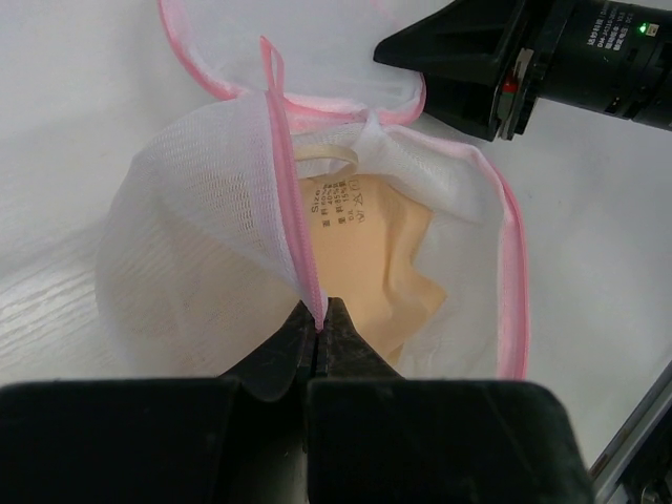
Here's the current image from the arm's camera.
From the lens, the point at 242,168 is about 0.14m away.
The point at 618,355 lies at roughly 0.42m from the camera.
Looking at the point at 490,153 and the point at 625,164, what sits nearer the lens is the point at 490,153.
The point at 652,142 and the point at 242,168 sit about 0.51m from each other.
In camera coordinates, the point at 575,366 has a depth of 0.39m.
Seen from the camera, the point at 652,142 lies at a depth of 0.45m.
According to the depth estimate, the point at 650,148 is 0.45m from the camera.
